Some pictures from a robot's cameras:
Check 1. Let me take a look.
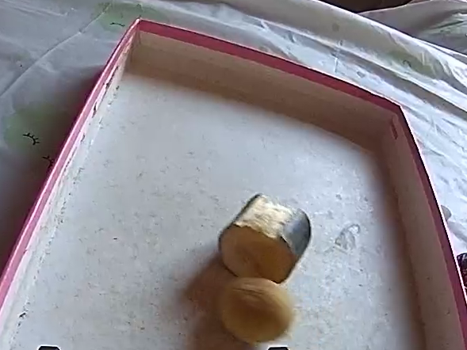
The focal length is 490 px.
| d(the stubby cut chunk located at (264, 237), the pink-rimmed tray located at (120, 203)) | 0.069 m |
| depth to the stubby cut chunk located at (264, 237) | 0.187 m |
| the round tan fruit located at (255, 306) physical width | 0.030 m |
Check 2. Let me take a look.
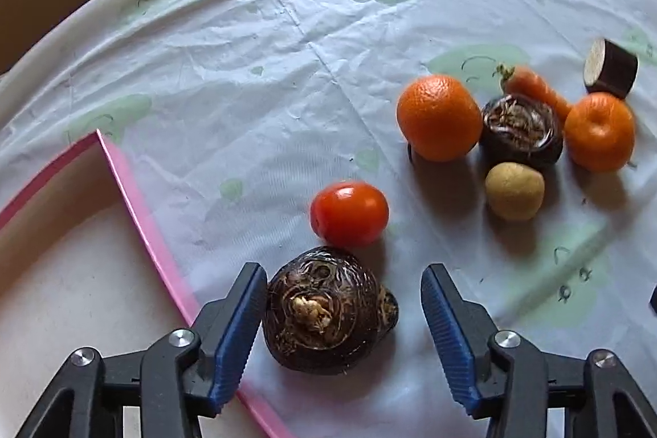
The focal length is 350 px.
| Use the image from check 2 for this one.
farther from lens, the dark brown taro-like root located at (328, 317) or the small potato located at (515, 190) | the small potato |
